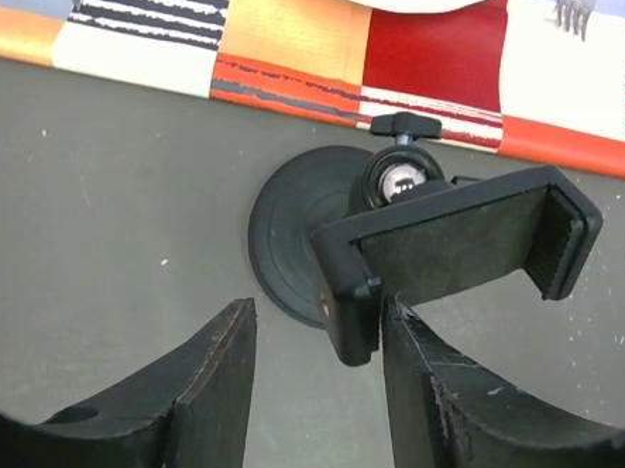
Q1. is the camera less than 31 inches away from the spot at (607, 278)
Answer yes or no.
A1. yes

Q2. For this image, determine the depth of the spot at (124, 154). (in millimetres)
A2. About 334 millimetres from the camera.

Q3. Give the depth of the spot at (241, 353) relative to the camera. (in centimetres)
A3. 11.9 centimetres from the camera.

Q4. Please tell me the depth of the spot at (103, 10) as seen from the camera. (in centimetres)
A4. About 34.0 centimetres.

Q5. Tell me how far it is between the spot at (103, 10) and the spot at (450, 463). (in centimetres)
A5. 35.0 centimetres

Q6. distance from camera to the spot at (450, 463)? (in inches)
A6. 2.7 inches, roughly.

